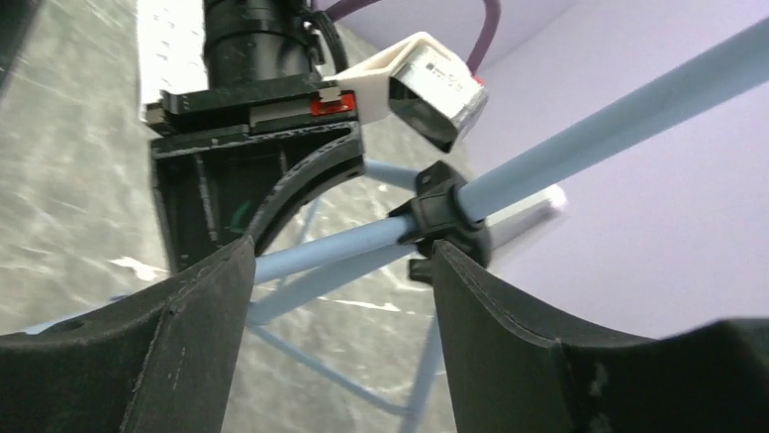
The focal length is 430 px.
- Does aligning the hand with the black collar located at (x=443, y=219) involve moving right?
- Yes
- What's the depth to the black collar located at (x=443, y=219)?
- Approx. 20.7 centimetres
